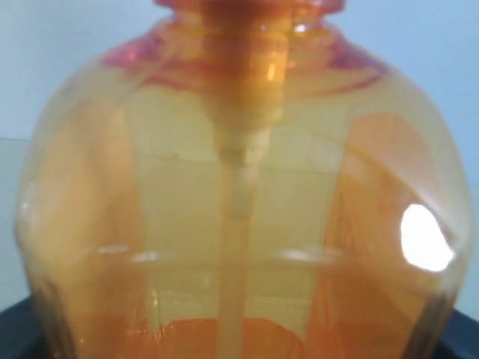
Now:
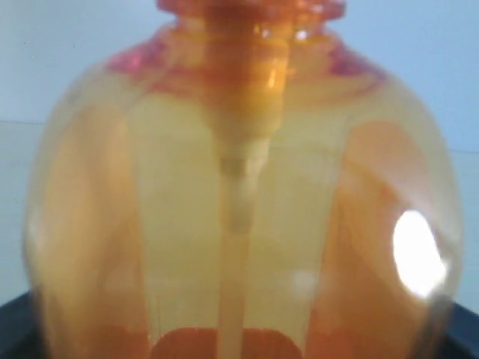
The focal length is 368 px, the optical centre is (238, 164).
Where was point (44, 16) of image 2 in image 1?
[65, 47]
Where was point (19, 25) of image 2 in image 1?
[42, 53]
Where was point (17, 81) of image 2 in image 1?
[37, 104]
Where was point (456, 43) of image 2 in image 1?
[451, 79]
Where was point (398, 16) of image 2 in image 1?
[395, 52]
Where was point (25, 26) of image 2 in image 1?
[47, 55]
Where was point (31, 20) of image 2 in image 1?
[52, 50]
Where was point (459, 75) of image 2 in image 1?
[456, 109]
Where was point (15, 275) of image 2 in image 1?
[25, 288]
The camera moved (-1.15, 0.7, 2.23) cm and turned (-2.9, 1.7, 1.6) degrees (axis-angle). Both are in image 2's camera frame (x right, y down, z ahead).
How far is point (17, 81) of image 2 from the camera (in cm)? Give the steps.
Same point in image 1: (37, 104)
Lens distortion: small
With the camera's turn undone = (37, 104) rotated by (2.9, -1.7, -1.6) degrees = (19, 89)
Parallax in y = 89 - 81 = 8 px, too small to triangulate
Depth by eye ≈ 50.8 cm
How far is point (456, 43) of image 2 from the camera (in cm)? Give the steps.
Same point in image 1: (451, 79)
Lens distortion: small
With the camera's turn undone = (451, 79) rotated by (2.9, -1.7, -1.6) degrees = (437, 55)
Parallax in x = 437 - 456 = -19 px
Pixels from centre = 437 - 238 = 199 px
Depth = (focal length * move right - pixels from centre * move ahead) / parallax = (368 * (-1.15) - 199 * 2.23) / (-19) = (-423.2 - 443.77) / (-19) = -866.97 / (-19) = 45.6 cm
